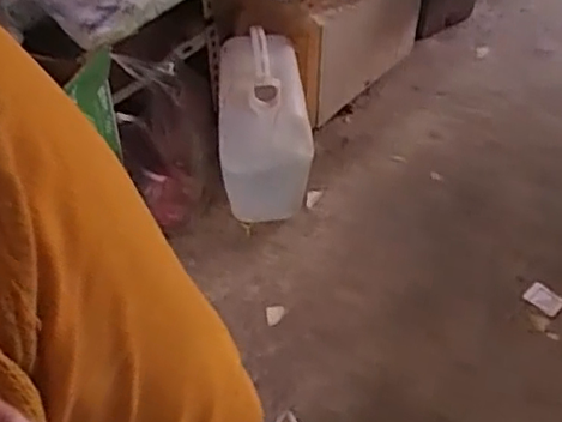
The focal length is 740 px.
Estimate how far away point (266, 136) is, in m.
1.073
